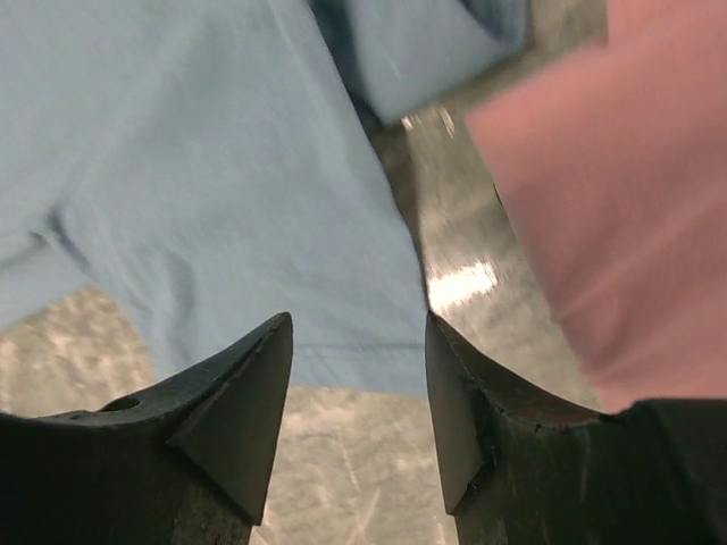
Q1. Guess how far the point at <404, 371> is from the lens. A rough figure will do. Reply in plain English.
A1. The distance between the lens and the point at <404, 371> is 0.23 metres.

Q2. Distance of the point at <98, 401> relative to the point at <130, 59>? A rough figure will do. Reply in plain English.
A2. Going straight from the point at <130, 59> to the point at <98, 401> covers 0.25 metres.

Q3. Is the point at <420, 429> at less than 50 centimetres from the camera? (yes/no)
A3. yes

